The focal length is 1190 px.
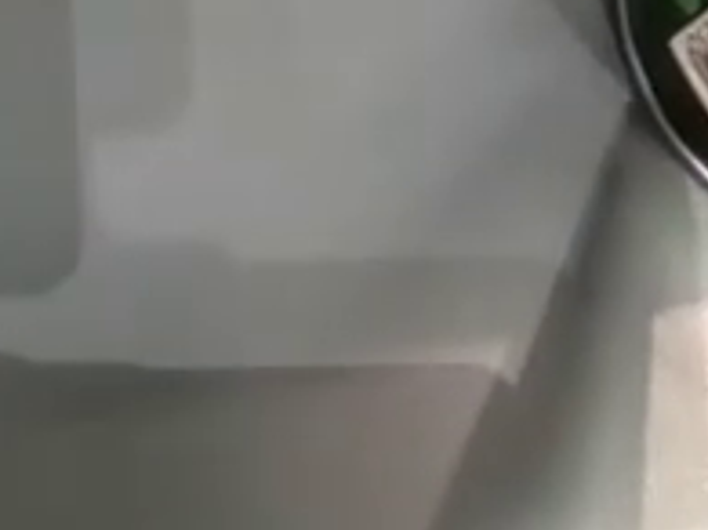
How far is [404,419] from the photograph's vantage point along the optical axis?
145mm

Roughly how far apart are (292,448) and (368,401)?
0.035 feet

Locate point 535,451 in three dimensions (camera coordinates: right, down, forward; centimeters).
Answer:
(2.1, 2.3, 14.8)

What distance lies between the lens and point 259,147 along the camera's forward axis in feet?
0.477

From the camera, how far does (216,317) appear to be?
0.466ft

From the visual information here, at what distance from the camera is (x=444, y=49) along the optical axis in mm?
151

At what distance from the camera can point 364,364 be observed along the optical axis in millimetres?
145

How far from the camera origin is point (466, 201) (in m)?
0.149

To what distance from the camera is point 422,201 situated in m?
0.148

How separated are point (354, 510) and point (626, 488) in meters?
0.034

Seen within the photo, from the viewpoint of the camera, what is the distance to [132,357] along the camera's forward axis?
0.140m

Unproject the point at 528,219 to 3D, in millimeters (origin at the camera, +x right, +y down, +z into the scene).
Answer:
(21, -6, 151)

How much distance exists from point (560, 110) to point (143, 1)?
0.055 metres

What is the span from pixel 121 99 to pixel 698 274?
0.076 metres

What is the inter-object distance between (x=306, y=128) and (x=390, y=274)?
0.067 feet

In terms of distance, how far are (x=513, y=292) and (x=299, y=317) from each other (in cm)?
2.7

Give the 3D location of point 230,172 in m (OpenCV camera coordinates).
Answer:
(-0.016, -0.011, 0.144)

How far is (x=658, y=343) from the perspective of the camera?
0.153 meters
